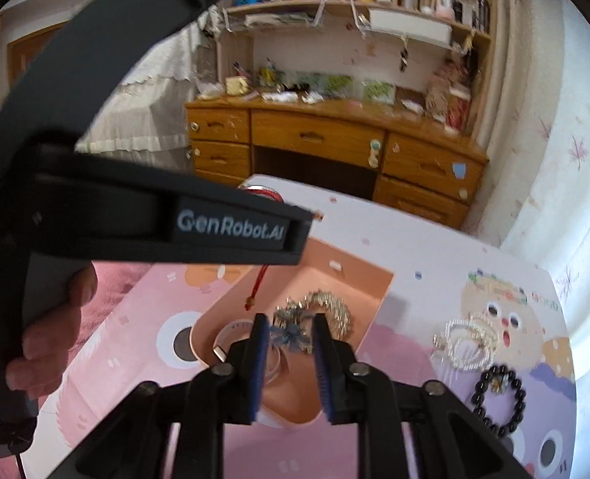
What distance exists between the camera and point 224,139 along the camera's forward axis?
0.957 m

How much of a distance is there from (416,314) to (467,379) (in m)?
0.103

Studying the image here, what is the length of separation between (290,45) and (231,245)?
143.7 centimetres

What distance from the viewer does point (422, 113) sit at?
36.91 inches

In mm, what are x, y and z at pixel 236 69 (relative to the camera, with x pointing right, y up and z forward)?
(-291, 874, 1053)

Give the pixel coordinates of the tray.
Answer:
(375, 301)

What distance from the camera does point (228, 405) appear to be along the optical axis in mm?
61

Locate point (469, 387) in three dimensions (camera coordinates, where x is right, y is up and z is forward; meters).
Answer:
(0.187, -0.153, 0.186)

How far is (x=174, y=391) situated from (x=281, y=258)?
56 mm

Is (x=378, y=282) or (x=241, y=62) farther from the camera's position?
(x=241, y=62)

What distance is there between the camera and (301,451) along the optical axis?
0.504ft

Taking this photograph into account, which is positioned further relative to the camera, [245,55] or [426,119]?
[245,55]

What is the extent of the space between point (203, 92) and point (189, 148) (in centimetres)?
32.1

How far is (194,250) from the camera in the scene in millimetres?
54

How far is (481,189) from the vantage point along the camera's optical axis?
0.655 meters

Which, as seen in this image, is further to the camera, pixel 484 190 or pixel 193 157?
pixel 193 157

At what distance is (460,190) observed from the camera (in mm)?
690

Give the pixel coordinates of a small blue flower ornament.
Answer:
[289, 336]

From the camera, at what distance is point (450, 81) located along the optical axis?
0.791 metres
